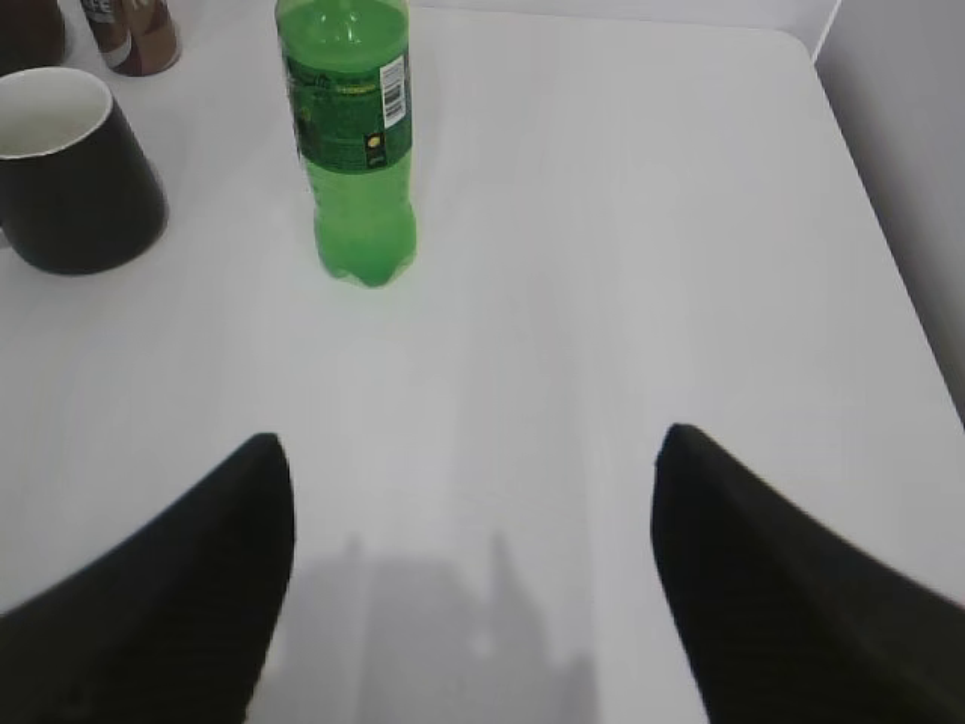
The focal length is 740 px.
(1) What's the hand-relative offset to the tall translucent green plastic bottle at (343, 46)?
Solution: 5.4 cm to the left, 5.4 cm up, 24.5 cm forward
